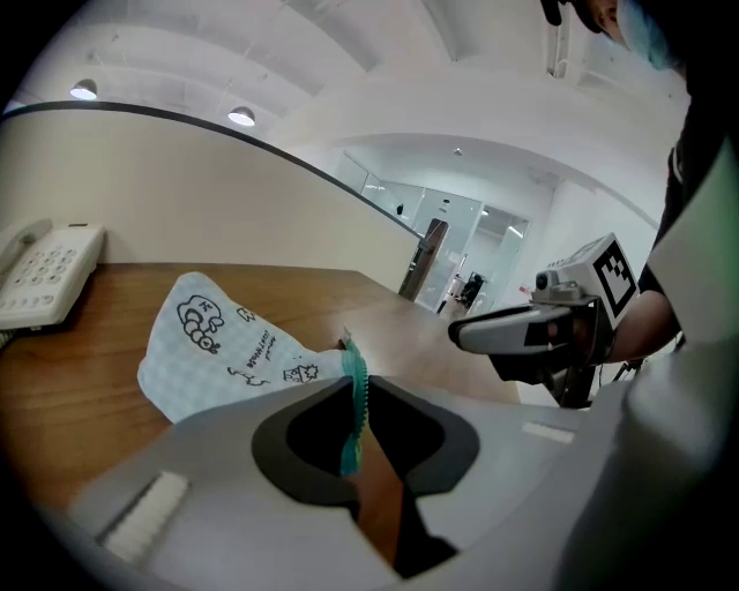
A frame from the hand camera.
closest between the point at <512, 244> and the point at <271, 172> = point at <271, 172>
distance between the point at <280, 446> and the point at <525, 254> (centimeters) = 341.3
the point at <337, 239>/the point at <525, 254> farther from lens = point at <525, 254>
dist the point at <370, 255> to the point at <512, 244> (centimeters) = 360.7
the point at <337, 239> / the point at <271, 172> distance (centimeters) = 27.7
the point at <433, 210> depth from viewpoint (centimeters) = 351.2
